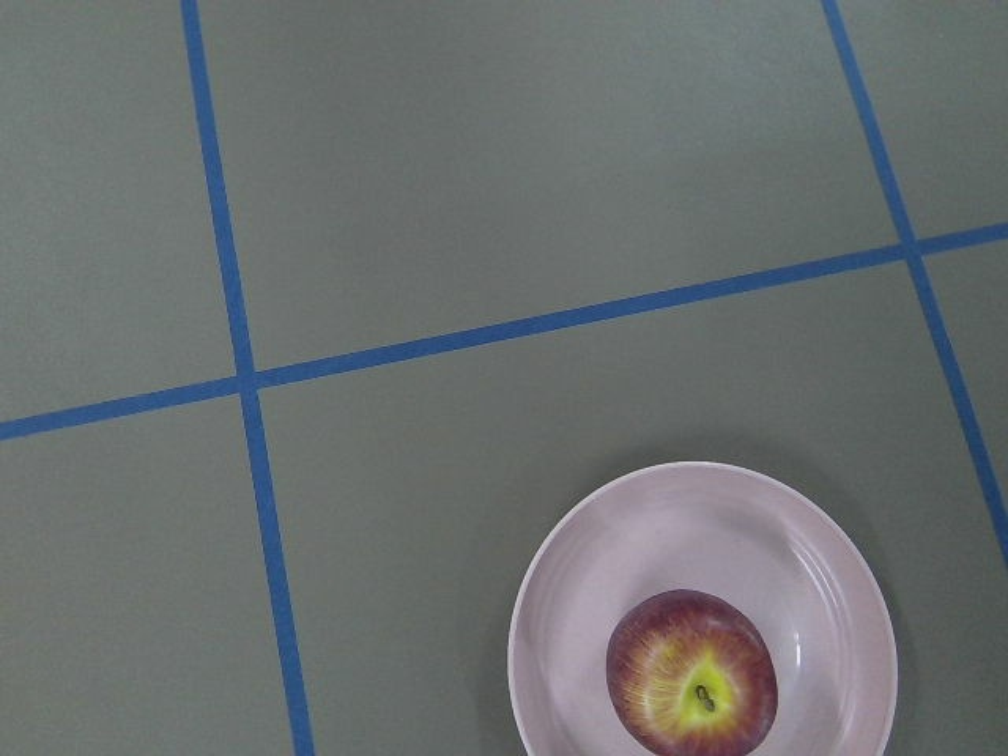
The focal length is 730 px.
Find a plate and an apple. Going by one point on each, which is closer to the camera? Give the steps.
Plate: pixel (715, 528), depth ≈ 40.6 cm
Apple: pixel (690, 678), depth ≈ 32.7 cm
Compare the depths: 32.7 < 40.6
Closer to the camera: apple
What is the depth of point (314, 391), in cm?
41.7
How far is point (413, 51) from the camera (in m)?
0.46
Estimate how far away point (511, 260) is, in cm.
43.5
